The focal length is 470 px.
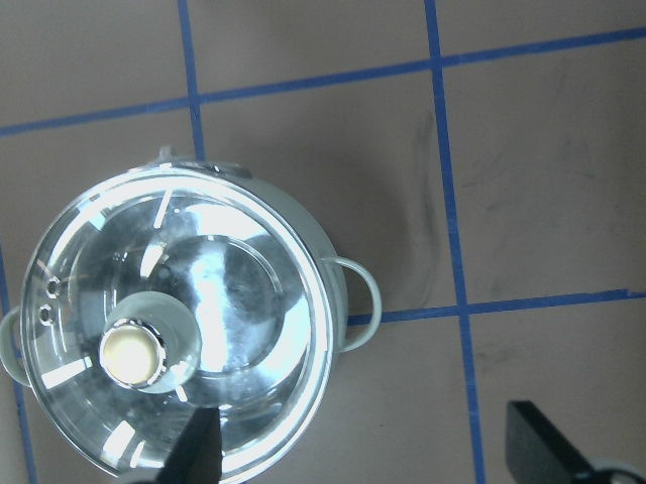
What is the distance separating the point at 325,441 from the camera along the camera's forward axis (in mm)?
476

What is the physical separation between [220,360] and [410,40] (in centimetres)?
34.2

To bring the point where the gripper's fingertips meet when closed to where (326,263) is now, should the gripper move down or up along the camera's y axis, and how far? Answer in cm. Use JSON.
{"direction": "up", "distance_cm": 4.1}

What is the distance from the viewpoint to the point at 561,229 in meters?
0.441

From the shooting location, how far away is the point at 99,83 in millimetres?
481

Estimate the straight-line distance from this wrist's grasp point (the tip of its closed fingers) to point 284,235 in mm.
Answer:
194

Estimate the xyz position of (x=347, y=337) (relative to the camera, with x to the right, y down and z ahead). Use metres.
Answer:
(0.019, 0.099, 0.467)

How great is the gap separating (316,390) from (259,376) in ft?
0.199

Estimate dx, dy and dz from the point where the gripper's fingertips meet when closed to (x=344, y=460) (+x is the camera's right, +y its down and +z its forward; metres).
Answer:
(0.005, 0.166, 0.315)

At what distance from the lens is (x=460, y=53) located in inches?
17.41

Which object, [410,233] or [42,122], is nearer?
[410,233]

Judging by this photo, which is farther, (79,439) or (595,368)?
(595,368)

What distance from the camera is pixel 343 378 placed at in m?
0.470

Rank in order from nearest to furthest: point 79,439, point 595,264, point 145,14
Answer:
1. point 79,439
2. point 595,264
3. point 145,14

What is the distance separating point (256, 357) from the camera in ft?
1.267

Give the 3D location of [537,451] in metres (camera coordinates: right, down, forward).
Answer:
(0.055, 0.057, 0.124)

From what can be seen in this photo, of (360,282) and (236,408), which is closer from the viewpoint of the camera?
(236,408)

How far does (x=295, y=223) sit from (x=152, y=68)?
0.255m

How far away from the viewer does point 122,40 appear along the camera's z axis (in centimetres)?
47.6

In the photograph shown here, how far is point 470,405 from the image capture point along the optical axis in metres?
0.458

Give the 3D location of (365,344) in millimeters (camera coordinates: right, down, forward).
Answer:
(37, 105, 466)

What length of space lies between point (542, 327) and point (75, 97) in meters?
0.526

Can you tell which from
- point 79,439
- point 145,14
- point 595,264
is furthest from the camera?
point 145,14

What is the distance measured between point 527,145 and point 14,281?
55.0 cm

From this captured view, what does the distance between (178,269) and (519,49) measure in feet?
1.212

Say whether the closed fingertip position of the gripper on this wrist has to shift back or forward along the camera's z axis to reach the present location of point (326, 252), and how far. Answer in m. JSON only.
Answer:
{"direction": "forward", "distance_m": 0.214}

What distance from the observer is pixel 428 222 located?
0.454 meters
